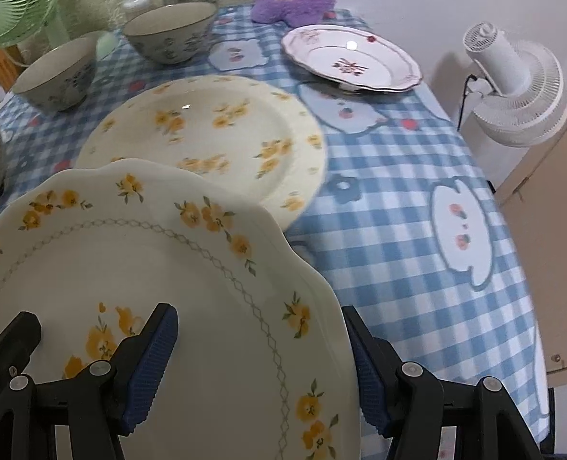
Tell me the distance from the viewpoint to the larger flowered plate located at column 209, row 131. Roughly is fine. Write numbers in words. -> Two hundred fifty-six millimetres
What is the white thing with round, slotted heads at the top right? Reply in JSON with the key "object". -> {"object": "fan"}
Which is the more distant of the small pink-trimmed plate located at column 353, row 59 and the surface at column 266, row 306? -> The small pink-trimmed plate located at column 353, row 59
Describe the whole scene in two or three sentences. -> A table covered with a blue and white checked cloth holds plates and bowls, with a large flowered plate closest to the camera. Black gripper fingers reach in from the bottom of the view. A white fan stands beyond the table at the top right.
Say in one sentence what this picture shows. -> A black gripper is at a large cream plate with orange flowers, on a table with a blue and white checked cloth, other plates and some bowls.
How far is the small pink-trimmed plate located at column 353, row 59 located from the larger flowered plate located at column 209, row 131? Roughly is fine. Write numbers in words. -> Two hundred thirty-five millimetres
